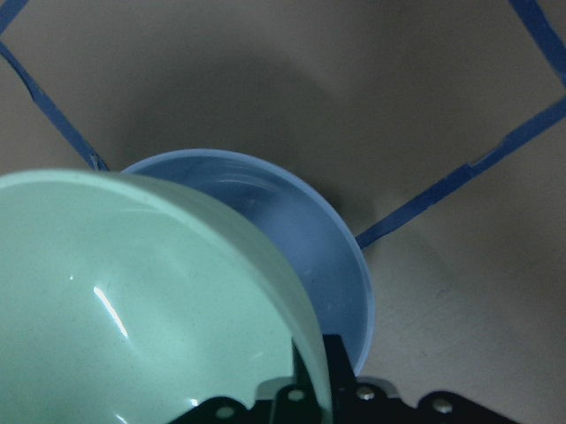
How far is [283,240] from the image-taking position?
24.0 centimetres

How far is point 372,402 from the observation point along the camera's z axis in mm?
109

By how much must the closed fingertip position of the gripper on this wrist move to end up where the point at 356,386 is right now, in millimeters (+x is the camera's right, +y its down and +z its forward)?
(8, -9, -45)

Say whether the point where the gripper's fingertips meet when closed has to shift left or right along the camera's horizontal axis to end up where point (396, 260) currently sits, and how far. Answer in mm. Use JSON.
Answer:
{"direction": "right", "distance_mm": 55}

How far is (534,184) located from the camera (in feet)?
0.73

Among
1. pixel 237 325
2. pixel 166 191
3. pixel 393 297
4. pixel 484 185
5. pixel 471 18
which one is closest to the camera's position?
pixel 166 191

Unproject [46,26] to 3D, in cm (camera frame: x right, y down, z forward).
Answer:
(-14.0, -11.0, 23.8)

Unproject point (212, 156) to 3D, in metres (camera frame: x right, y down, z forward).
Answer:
(-0.032, -0.025, 0.181)

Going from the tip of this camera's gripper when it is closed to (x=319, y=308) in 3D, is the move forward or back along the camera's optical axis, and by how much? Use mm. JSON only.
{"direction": "forward", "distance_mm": 74}

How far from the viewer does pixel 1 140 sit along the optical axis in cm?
26.2

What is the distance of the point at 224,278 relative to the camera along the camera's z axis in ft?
0.57

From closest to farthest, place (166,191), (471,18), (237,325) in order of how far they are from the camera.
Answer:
1. (166,191)
2. (237,325)
3. (471,18)

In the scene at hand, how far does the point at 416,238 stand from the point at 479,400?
12.0 centimetres

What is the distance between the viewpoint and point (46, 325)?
6.89 inches

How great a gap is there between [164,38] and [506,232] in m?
0.22

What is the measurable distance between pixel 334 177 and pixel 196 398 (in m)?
0.14

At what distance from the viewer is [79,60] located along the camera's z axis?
0.24 m

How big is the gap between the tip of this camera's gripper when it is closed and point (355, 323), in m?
0.04

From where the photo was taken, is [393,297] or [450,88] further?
[393,297]

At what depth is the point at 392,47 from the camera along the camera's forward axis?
216 mm

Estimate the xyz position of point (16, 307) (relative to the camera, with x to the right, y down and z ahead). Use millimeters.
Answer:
(-111, 39, 168)

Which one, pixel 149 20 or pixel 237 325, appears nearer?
pixel 237 325

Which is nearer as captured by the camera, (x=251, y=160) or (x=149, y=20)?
(x=251, y=160)

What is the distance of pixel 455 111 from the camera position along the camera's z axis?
22.0cm

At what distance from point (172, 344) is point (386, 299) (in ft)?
0.44

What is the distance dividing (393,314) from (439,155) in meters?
0.10

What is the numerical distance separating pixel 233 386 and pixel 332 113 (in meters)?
0.15
